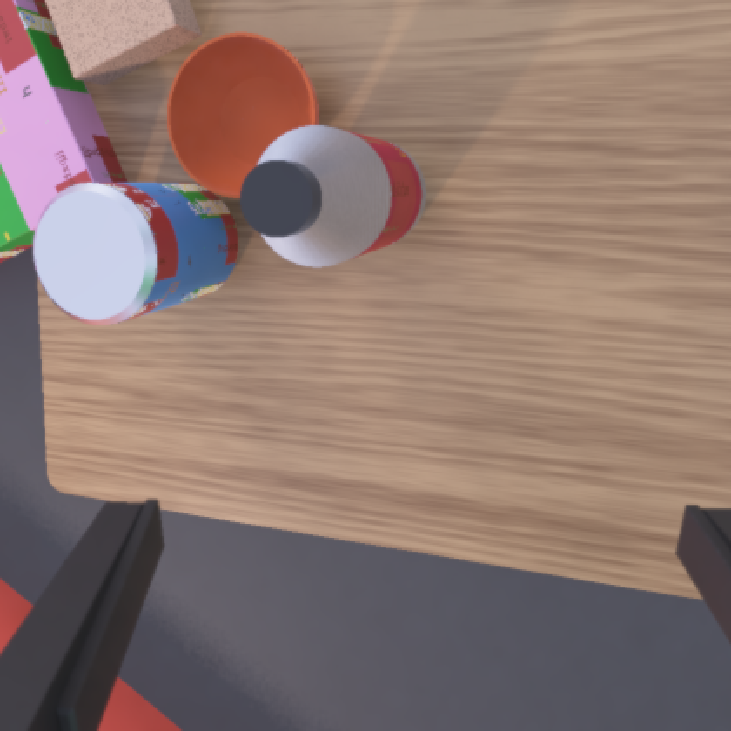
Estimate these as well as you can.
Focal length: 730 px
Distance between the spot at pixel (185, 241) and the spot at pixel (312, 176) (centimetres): 13cm
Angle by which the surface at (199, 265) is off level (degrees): 90°
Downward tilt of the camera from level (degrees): 70°
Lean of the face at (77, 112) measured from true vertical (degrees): 0°
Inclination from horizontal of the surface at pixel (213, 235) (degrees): 90°
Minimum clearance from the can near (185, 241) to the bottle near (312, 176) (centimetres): 6cm
